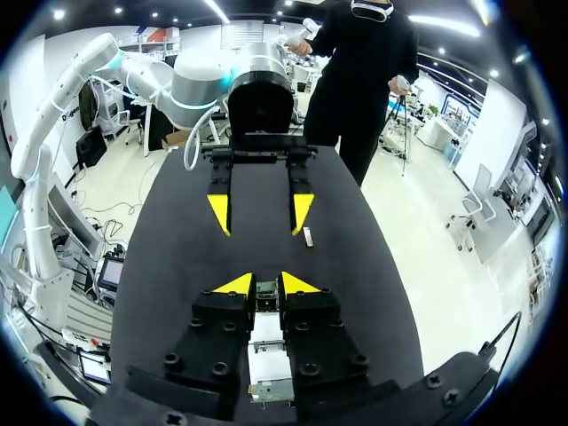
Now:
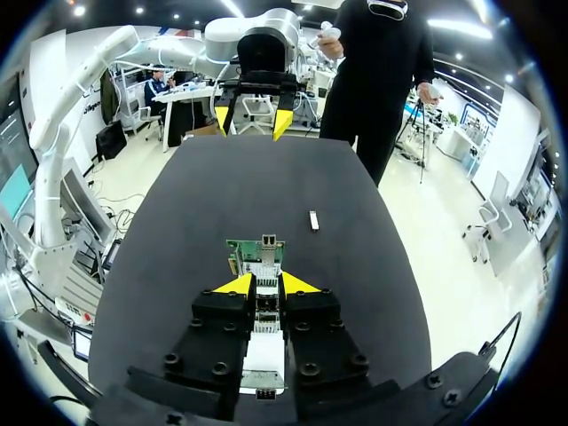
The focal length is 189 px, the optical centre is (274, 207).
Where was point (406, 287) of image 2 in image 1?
[395, 289]
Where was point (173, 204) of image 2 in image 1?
[168, 225]
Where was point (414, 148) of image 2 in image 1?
[395, 141]
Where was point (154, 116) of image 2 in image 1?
[134, 120]
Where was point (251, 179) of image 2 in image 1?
[242, 194]
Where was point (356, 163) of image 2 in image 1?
[341, 169]
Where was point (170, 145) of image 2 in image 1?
[151, 148]
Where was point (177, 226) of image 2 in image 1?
[175, 248]
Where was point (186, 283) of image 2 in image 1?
hidden
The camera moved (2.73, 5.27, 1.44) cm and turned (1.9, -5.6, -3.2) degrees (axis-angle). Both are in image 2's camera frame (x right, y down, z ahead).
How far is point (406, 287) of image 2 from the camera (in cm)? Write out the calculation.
Same point in image 1: (395, 289)
Lens distortion: too large to triangulate
Estimated depth ≈ 28.6 cm
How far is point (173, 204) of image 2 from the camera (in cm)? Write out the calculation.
Same point in image 1: (168, 225)
Lens distortion: too large to triangulate
Estimated depth ≈ 43.5 cm
